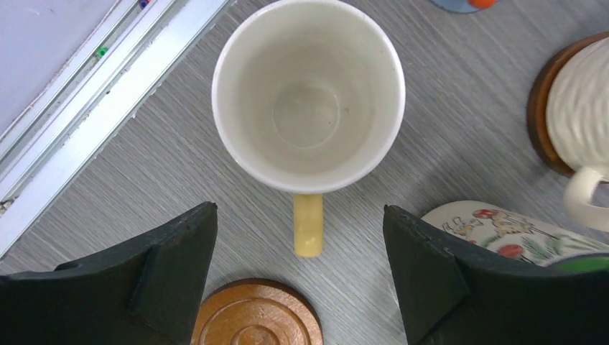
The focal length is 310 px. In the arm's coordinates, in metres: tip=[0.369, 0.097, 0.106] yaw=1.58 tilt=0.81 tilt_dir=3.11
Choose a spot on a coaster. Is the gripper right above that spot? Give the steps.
Coaster: at (254, 313)
Spot straight below the gripper: (299, 211)
Gap right in the picture ~ -0.034 m
Gap up in the picture ~ -0.095 m
Picture right, in the arm's axes = (cos(yaw), sin(yaw)) = (cos(1.58), sin(1.58)) = (-0.009, 1.000)
Picture up, in the arm's axes = (-sin(yaw), cos(yaw)) = (-1.000, -0.009)
Move = gap right * picture right + gap up * picture up = -0.034 * (-0.009, 1.000) + (-0.095) * (-1.000, -0.009) = (0.095, -0.033) m
Target = tip + move = (0.369, 0.097) + (0.095, -0.033) = (0.464, 0.064) m
Length of the move = sqrt(0.095**2 + (-0.033)**2) = 0.101 m
Lined up (within 0.02 m)? 0.101 >= 0.02, so no
